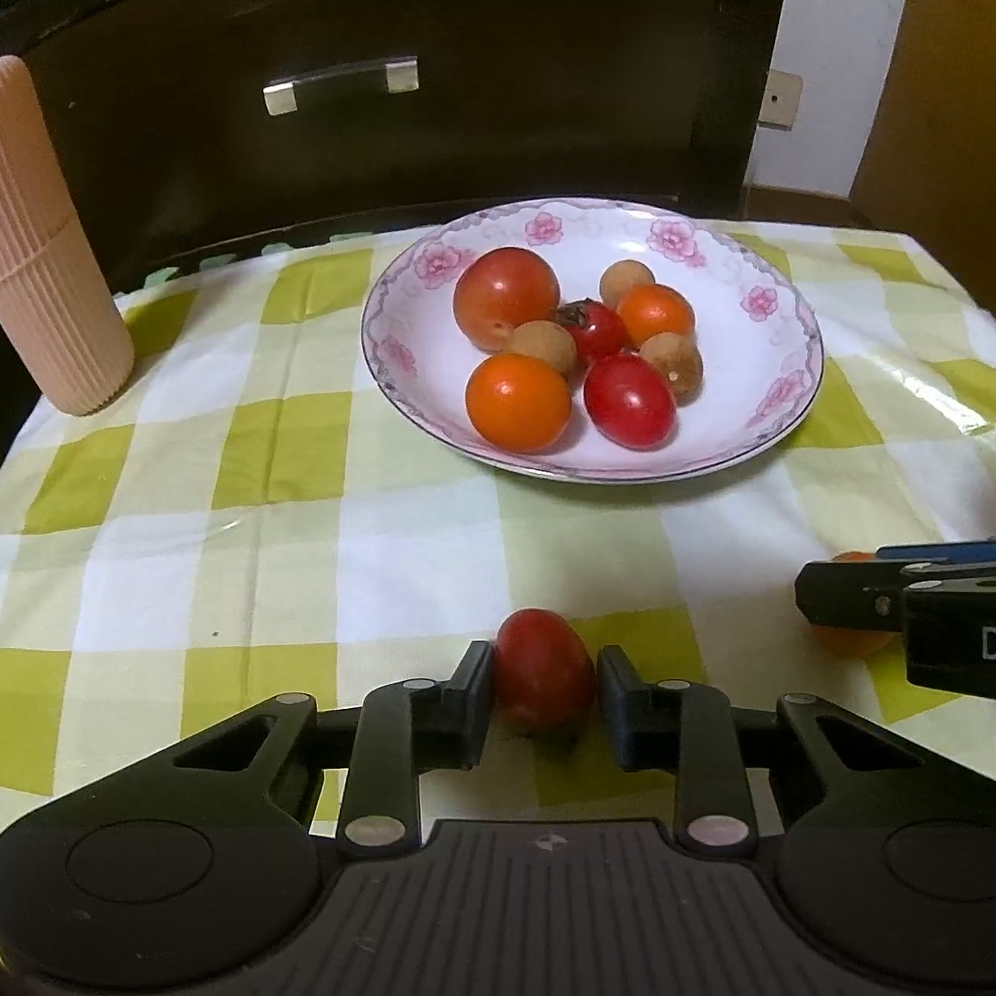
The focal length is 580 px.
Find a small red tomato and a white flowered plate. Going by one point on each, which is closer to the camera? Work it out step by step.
Small red tomato: at (543, 675), depth ~ 14.1 cm
White flowered plate: at (785, 405), depth ~ 19.5 cm
Depths: 14.1 < 19.5
Answer: small red tomato
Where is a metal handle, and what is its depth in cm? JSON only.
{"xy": [341, 80], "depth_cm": 24.3}
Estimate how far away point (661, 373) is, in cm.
20.1
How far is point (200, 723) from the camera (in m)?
0.15
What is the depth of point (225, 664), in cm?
16.6
